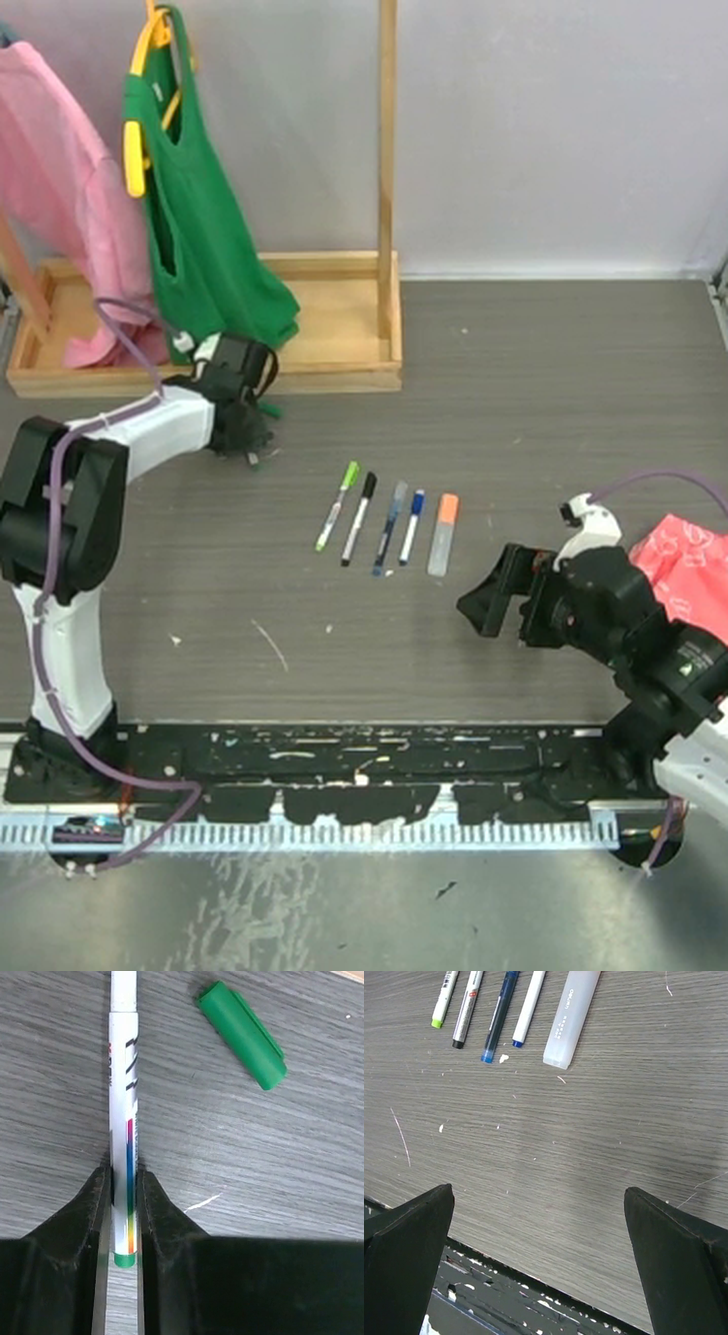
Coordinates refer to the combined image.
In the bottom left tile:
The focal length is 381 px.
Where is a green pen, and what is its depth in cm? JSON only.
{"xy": [124, 1075], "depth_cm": 13.3}
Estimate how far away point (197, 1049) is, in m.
0.140
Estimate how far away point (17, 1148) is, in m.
0.144
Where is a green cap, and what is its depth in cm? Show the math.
Pixel: (242, 1034)
Endpoints: (208, 987), (281, 1079)
Apparent span = sqrt((281 - 208)^2 + (1079 - 987)^2) = 117 px
True span ≈ 4.2 cm
Distance from the camera = focal length * true span / apparent span = 381 * 4.2 / 117 = 13.7 cm
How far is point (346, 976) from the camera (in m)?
0.138
